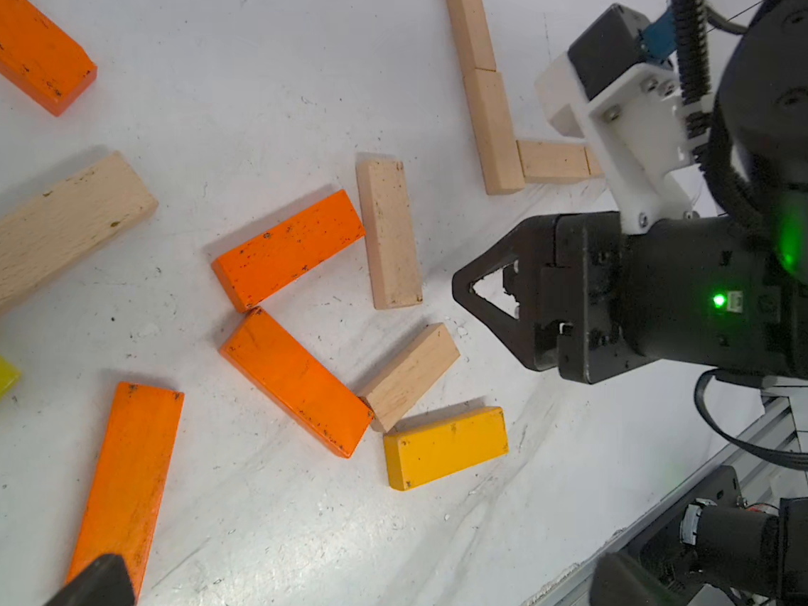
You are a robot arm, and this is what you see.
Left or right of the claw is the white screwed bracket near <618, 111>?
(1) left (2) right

2

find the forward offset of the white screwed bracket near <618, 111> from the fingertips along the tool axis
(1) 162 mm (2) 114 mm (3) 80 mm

1

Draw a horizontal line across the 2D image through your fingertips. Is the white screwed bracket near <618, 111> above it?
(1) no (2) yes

2

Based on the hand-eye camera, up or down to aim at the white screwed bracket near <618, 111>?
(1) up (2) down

1

